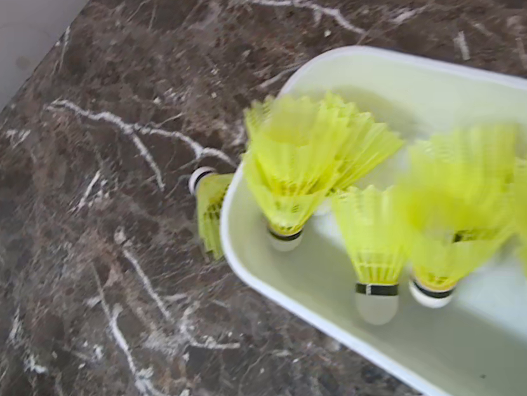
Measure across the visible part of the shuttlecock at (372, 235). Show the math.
Real size ~ 7.5 cm
Opposite edges: (361, 190), (392, 317)
Apparent size = sqrt((392 - 361)**2 + (317 - 190)**2) = 131 px
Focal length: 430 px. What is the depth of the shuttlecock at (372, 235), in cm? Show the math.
Depth = focal length * real size / apparent size = 430 * 7.5 / 131 = 24.6 cm
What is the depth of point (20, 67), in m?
0.609
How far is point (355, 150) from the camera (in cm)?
28.4
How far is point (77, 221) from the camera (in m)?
0.420
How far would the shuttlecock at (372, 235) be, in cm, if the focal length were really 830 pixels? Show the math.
Depth = focal length * real size / apparent size = 830 * 7.5 / 131 = 47.5 cm
